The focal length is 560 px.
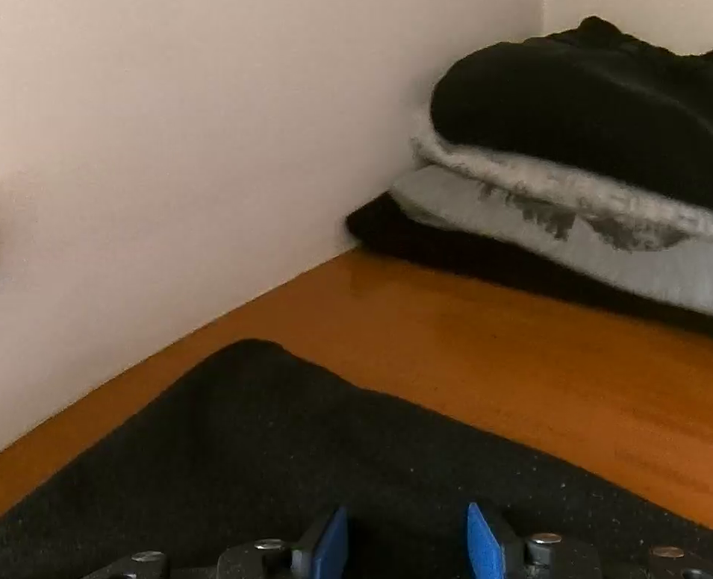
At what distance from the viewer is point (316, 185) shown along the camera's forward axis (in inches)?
13.82

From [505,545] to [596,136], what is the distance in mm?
289

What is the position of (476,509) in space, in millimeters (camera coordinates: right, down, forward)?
(29, 53, 126)

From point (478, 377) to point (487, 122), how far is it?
0.202 meters

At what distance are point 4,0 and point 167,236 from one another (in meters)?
0.151

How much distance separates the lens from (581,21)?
0.502 metres

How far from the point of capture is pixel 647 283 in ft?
0.880

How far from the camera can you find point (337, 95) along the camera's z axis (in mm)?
345

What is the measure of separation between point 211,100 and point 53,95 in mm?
89

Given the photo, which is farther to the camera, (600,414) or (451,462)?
(600,414)

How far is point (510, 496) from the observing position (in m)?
0.143

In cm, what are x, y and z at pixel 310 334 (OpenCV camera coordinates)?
(-2.3, 2.3, 28.2)

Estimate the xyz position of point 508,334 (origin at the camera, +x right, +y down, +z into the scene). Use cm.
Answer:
(7.3, 2.1, 26.3)

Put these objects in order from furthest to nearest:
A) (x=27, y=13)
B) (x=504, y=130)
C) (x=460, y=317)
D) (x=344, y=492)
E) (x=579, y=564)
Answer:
1. (x=504, y=130)
2. (x=460, y=317)
3. (x=27, y=13)
4. (x=344, y=492)
5. (x=579, y=564)

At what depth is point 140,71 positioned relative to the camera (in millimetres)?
242

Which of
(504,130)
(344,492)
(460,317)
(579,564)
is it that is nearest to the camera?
(579,564)

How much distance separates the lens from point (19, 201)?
212mm

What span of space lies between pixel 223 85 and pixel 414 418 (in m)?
0.207

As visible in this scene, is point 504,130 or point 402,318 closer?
point 402,318

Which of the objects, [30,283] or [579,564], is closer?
[579,564]

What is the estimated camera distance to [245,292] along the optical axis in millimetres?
323

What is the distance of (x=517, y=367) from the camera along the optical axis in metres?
0.236

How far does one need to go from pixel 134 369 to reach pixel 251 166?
5.03 inches
